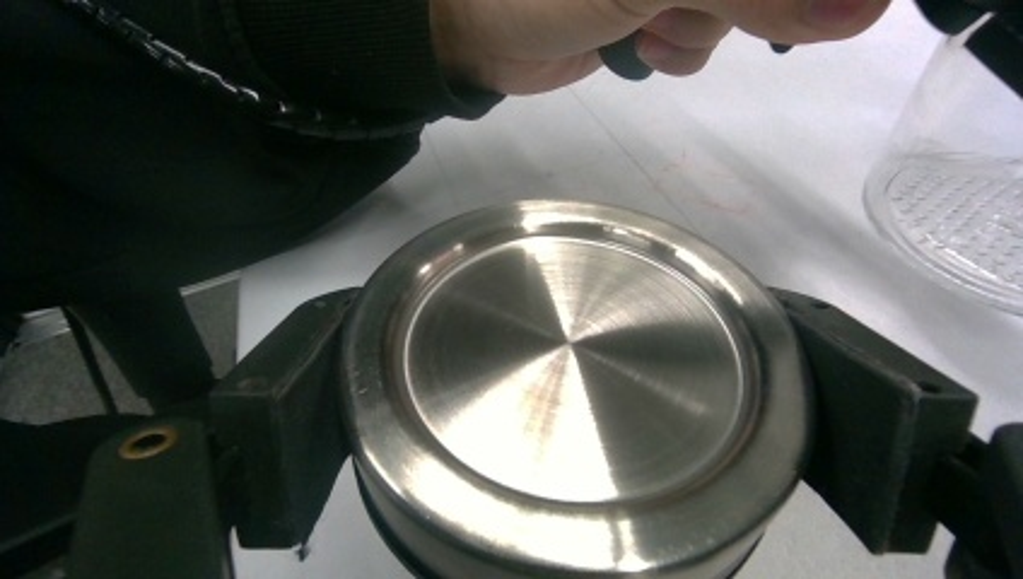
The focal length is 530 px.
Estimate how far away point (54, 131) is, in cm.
18.1
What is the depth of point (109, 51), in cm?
16.9
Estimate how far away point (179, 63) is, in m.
0.170
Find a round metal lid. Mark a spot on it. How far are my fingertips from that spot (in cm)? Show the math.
Where the fingertips would meet: pixel (552, 319), depth ≈ 11.2 cm
Round metal lid: pixel (573, 394), depth ≈ 7.2 cm
Ahead = object depth − fingertip depth = 7.2 − 11.2 = -4.0 cm
Right of the fingertips ≈ 0.0 cm
Down from the fingertips ≈ 0.8 cm
Total distance = √(ahead² + right² + down²) = √((-4.0)² + 0.0² + 0.8²) = 4.1 cm
